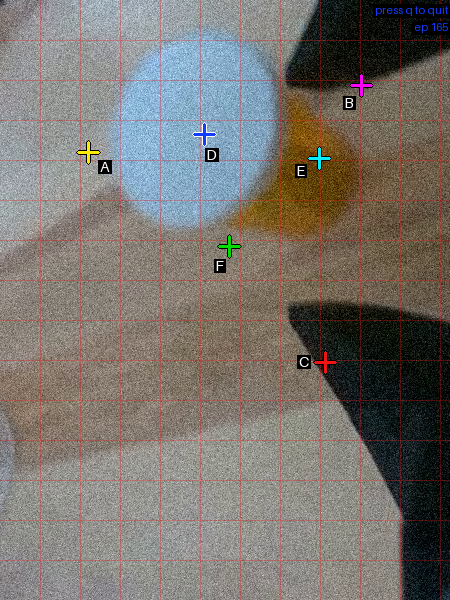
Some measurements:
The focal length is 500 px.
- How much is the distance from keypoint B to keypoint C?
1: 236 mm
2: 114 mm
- 2
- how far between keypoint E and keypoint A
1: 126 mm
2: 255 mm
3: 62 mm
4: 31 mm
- 1
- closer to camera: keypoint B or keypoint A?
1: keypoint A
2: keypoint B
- 2
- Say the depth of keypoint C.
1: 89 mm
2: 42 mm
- 1
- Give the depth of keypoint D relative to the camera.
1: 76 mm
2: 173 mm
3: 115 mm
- 3
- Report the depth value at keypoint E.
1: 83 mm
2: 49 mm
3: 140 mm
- 3
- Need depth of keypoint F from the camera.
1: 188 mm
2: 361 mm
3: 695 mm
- 1
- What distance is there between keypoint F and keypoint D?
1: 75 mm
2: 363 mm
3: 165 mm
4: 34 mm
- 1
